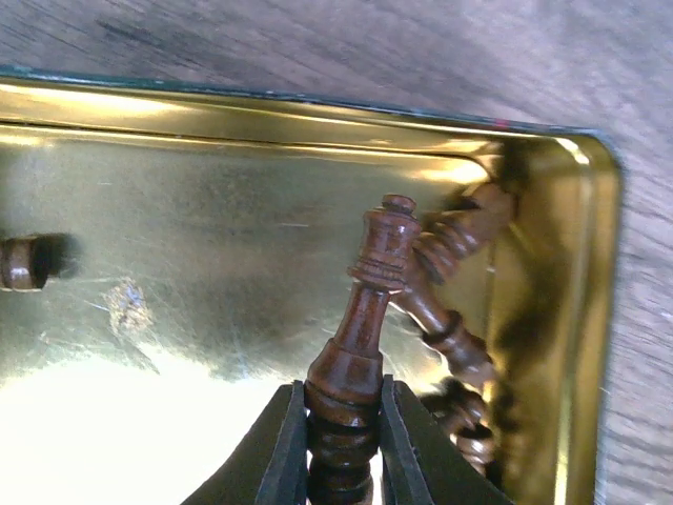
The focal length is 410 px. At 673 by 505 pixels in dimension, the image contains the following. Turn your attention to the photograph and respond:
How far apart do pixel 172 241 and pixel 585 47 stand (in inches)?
6.59

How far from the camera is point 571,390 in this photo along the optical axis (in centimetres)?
11.3

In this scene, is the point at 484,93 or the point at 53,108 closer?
the point at 53,108

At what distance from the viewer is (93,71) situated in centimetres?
11.3

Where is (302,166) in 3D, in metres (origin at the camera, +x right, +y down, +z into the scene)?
(-0.012, -0.028, 0.130)

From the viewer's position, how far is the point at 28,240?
10.2cm

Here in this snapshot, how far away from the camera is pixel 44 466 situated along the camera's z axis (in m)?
0.117

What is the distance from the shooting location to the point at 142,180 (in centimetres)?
11.8

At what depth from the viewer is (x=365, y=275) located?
0.084m

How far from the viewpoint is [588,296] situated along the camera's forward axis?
0.108m

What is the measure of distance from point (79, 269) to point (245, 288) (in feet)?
0.152

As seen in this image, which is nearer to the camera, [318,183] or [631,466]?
[318,183]

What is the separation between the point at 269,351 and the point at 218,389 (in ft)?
0.064

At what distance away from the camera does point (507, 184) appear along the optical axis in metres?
0.139

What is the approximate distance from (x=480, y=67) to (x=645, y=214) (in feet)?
0.319

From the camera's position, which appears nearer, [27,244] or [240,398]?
[27,244]

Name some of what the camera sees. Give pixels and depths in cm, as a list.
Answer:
- tin floor [211,242]: 12.4 cm

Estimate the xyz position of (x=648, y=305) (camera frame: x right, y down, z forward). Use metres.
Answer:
(0.134, 0.022, 0.178)
